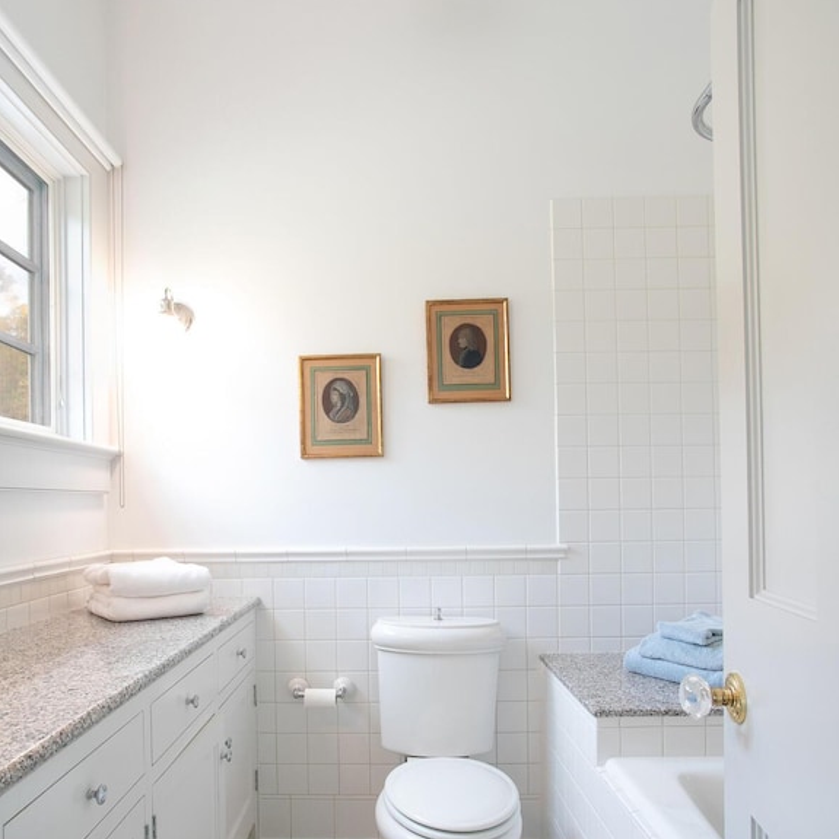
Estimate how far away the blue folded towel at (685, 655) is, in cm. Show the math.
Edges: (637, 647), (723, 658)
Actual size ≈ 24.4 cm
Size in the image = √((723 − 637)² + (658 − 647)²) = 87 px
Focal length ≈ 580 px
Depth = focal length × actual size / size in the image = 580 × 24.4 / 87 = 162.7 cm
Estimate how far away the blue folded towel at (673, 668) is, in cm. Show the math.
Edges: (624, 658), (721, 684)
Actual size ≈ 29.4 cm
Size in the image = √((721 − 624)² + (684 − 658)²) = 100 px
Depth = focal length × actual size / size in the image = 580 × 29.4 / 100 = 170.5 cm
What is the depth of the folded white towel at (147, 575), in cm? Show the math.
Edges: (90, 583), (209, 571)
Actual size ≈ 33.4 cm
Size in the image = √((209 − 90)² + (583 − 571)²) = 120 px
Depth = focal length × actual size / size in the image = 580 × 33.4 / 120 = 161.4 cm
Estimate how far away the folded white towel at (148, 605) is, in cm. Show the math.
Edges: (86, 605), (209, 606)
Actual size ≈ 34.0 cm
Size in the image = √((209 − 86)² + (606 − 605)²) = 123 px
Depth = focal length × actual size / size in the image = 580 × 34.0 / 123 = 160.3 cm
